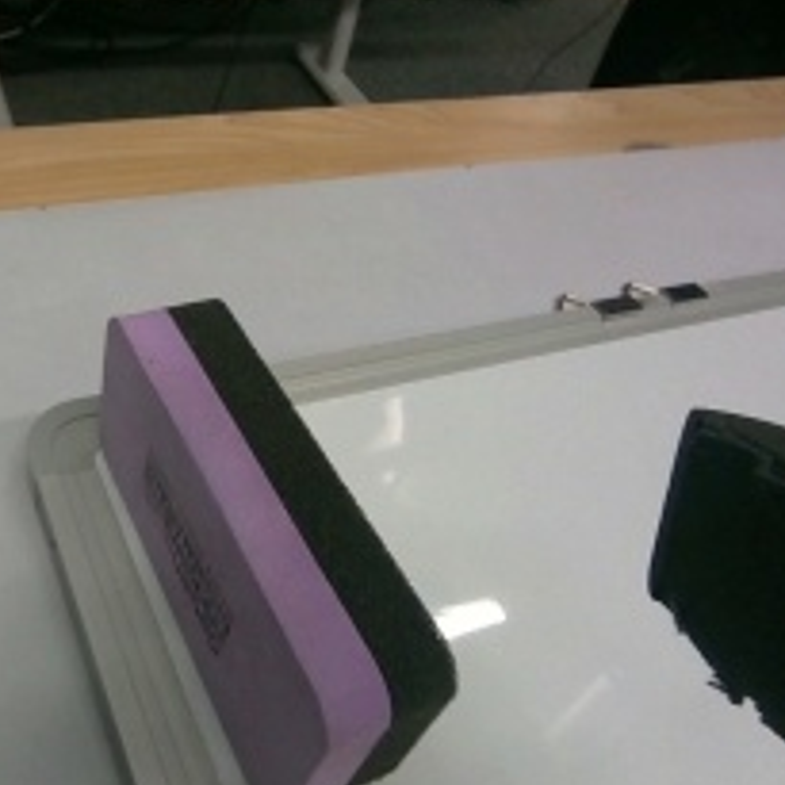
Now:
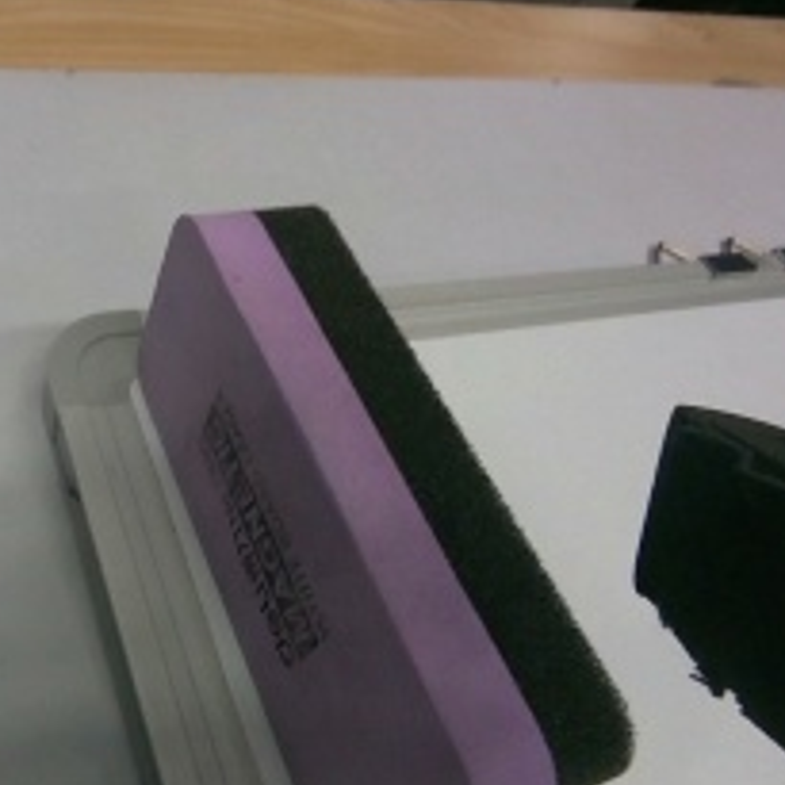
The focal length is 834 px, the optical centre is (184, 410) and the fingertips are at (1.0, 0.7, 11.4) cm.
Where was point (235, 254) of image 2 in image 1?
[150, 343]
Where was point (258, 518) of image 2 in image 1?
[184, 541]
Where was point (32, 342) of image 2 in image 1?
[18, 430]
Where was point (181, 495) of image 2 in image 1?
[139, 537]
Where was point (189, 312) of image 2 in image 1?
[124, 391]
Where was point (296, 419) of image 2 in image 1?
[196, 459]
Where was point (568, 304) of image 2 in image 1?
[473, 354]
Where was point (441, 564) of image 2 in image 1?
[304, 553]
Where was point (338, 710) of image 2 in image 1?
[248, 678]
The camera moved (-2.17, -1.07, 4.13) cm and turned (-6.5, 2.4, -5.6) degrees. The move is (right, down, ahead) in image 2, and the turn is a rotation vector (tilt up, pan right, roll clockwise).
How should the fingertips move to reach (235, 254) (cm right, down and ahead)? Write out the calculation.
Match in image 1: (150, 343)
Lens distortion: small
Without the rotation = (150, 343) rotated by (6.5, -2.4, 5.6) degrees = (126, 242)
Parallax in x = 126 - 235 = -109 px
Pixels from centre = 126 - 184 = -58 px
Depth = (focal length × move right - pixels from centre × move ahead) / parallax = (834 × (-2.17) - (-58) × 4.13) / (-109) = (-1809.78 - (-239.54)) / (-109) = -1570.24 / (-109) = 14.4 cm
Right of the camera = (x - centre x) × depth / focal length = (235 - 184) × 14.4 / 834 = 0.9 cm
Down from the camera = (y - centre y) × depth / focal length = (254 - 410) × 14.4 / 834 = -2.7 cm
Offset = (right, down, depth) - fingertips = (0.9, -2.7, 14.4) - (1.0, 0.7, 11.4) = (-0.1, -3.4, 3.0) cm
Between the fingers? no
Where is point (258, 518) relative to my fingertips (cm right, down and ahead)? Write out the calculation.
Match in image 1: (184, 541)
Lens distortion: small
Without the rotation = (184, 541) rotated by (6.5, -2.4, 5.6) degrees = (141, 443)
Parallax in x = 141 - 258 = -117 px
Pixels from centre = 141 - 184 = -43 px
Depth = (focal length × move right - pixels from centre × move ahead) / parallax = (834 × (-2.17) - (-43) × 4.13) / (-117) = (-1809.78 - (-177.59)) / (-117) = -1632.19 / (-117) = 14.0 cm
Right of the camera = (x - centre x) × depth / focal length = (258 - 184) × 14.0 / 834 = 1.2 cm
Down from the camera = (y - centre y) × depth / focal length = (518 - 410) × 14.0 / 834 = 1.8 cm
Offset = (right, down, depth) - fingertips = (1.2, 1.8, 14.0) - (1.0, 0.7, 11.4) = (0.2, 1.1, 2.6) cm
Between the fingers? no
